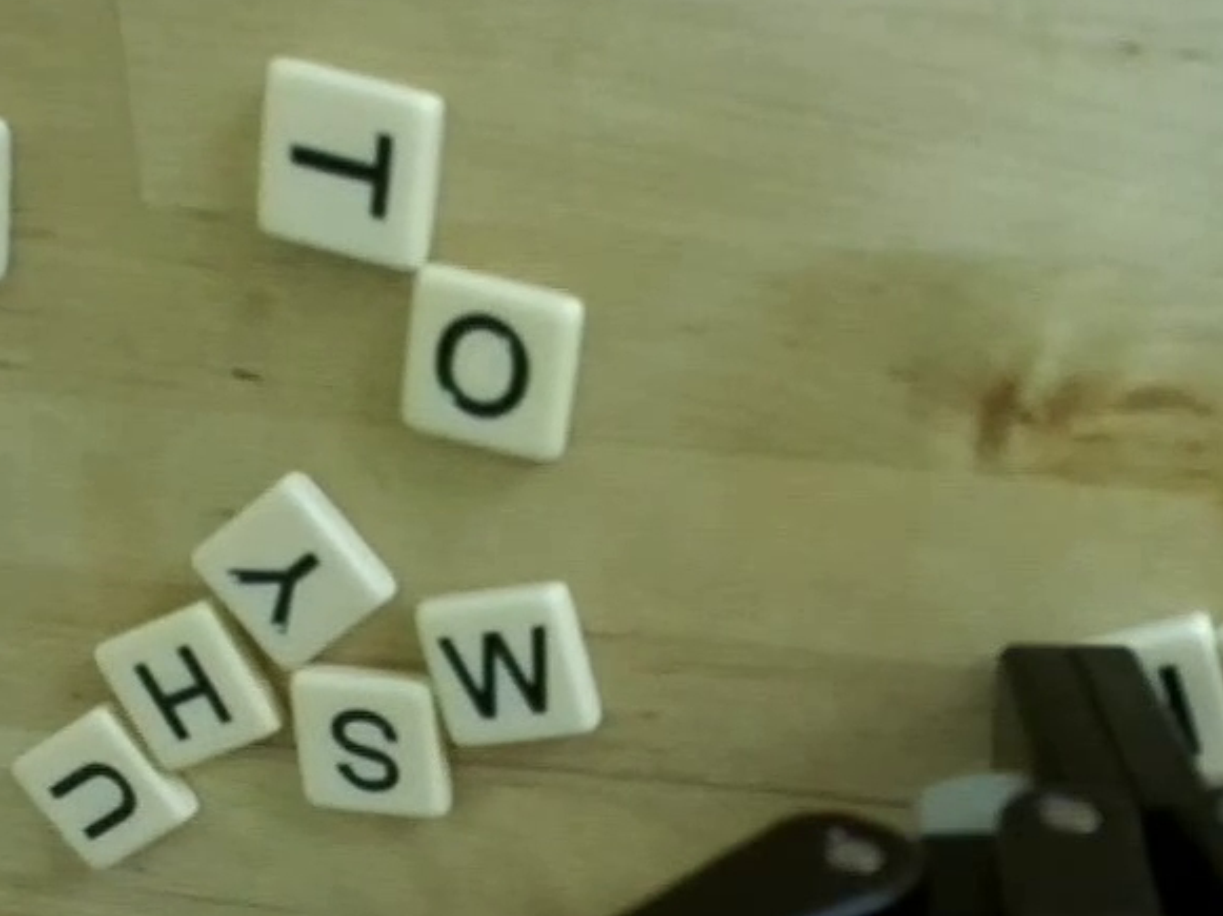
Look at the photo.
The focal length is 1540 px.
Operator: Switching this landscape shot to portrait by rotating it 90 degrees to the right, is the letters below or above the partly hidden tile located at (x=1205, y=691)?
Robot: Above.
Operator: To get rid of the letters with a single half-width crop, which side should I cut away, left or right?
Robot: Left.
Operator: Which side of the image has the partly hidden tile located at (x=1205, y=691) in it, left or right?
Robot: Right.
